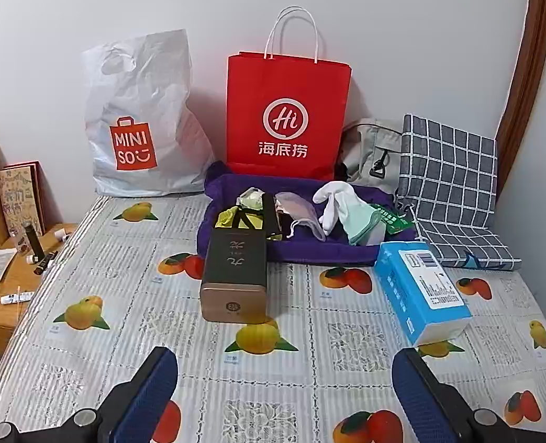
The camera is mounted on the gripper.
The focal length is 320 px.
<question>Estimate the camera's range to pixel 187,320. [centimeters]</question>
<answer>Roughly 39.5 centimeters.</answer>
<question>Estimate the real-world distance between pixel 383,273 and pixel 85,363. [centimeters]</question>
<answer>The distance is about 43.8 centimeters.</answer>
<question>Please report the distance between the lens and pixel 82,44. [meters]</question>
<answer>About 0.575 meters.</answer>
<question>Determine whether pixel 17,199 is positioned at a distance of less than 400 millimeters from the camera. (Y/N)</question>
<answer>N</answer>
